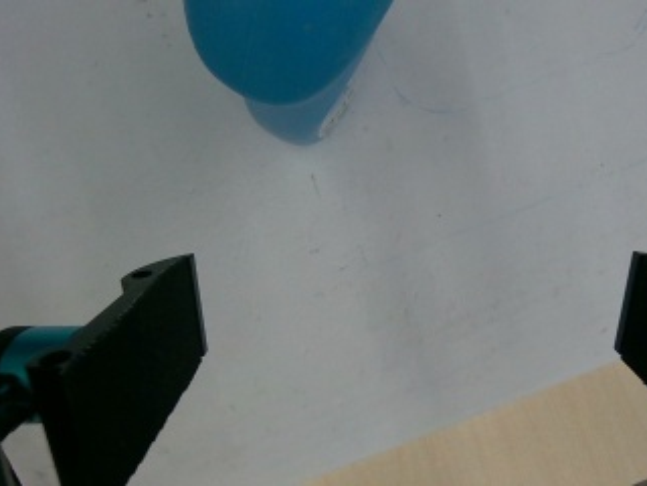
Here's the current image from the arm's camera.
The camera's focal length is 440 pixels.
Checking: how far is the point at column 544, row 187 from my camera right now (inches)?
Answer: 10.5 inches.
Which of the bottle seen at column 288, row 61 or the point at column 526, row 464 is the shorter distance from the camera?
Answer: The bottle seen at column 288, row 61.
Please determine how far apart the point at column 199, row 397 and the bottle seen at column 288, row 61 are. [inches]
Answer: 9.3 inches.
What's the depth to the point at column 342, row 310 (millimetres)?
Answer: 278 millimetres.
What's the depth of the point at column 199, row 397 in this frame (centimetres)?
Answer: 28.4 centimetres.
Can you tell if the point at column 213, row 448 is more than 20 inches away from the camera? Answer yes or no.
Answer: No.
